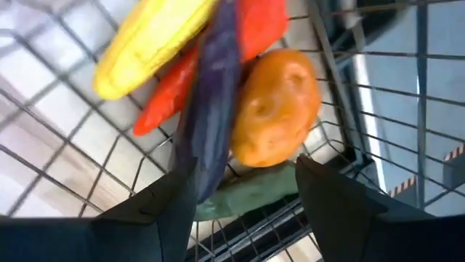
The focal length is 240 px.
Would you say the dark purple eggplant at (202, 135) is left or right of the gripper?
left
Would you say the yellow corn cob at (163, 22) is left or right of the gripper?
left
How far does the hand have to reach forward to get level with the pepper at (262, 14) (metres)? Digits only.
0.074
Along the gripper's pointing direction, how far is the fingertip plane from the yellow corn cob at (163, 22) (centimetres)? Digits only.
5.1
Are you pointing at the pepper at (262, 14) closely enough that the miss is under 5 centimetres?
No
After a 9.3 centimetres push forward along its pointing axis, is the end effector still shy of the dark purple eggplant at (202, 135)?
No
